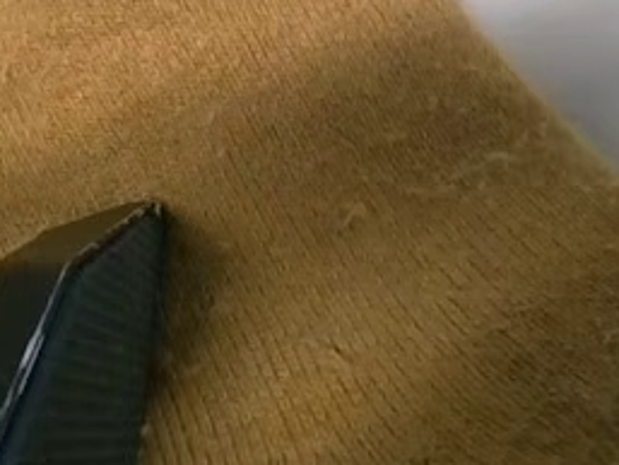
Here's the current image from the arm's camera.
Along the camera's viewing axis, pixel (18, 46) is 0.112 m out.
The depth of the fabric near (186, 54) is 0.109 m.
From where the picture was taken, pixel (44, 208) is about 0.104 m away.
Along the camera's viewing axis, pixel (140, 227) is 0.095 m out.
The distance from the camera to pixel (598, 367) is 0.093 m.
